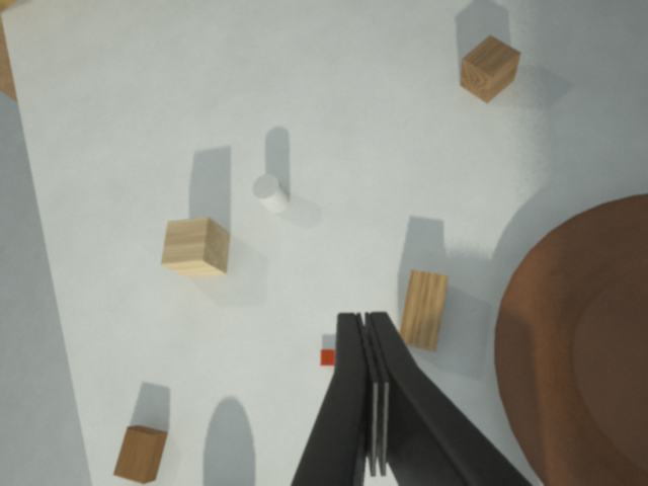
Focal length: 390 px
Question: i need the depth for the cube seen at x=195, y=247
(in cm)
Answer: 32.4 cm

Question: Does the gap between the lens and the block seen at x=423, y=310 exceed 60 cm? Answer yes or no.
Answer: No

Question: Report the depth value at the point at x=625, y=301. (in cm)
Answer: 26.1 cm

Question: Please identify which of the point at x=275, y=261 and the point at x=544, y=279 is nearest the camera.
Answer: The point at x=544, y=279

Question: Could you figure out which of the point at x=190, y=466 and the point at x=431, y=69 is farther away?
Answer: The point at x=431, y=69

Question: Does the point at x=419, y=214 appear deeper in the image than the point at x=433, y=369? Answer yes or no.
Answer: Yes

